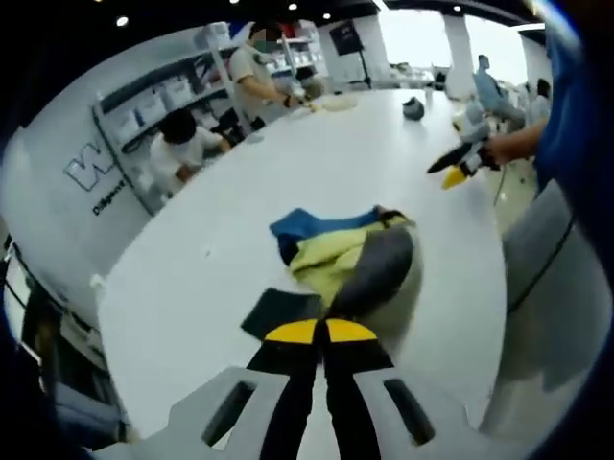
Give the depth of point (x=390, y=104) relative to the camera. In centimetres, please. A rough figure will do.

102 cm

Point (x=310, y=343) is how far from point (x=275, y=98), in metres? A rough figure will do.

1.38 m

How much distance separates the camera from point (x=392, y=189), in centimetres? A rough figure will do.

44 cm

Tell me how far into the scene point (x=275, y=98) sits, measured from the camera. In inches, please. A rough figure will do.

43 in

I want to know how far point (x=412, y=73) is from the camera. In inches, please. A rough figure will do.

98 in

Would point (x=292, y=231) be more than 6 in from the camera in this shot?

Yes

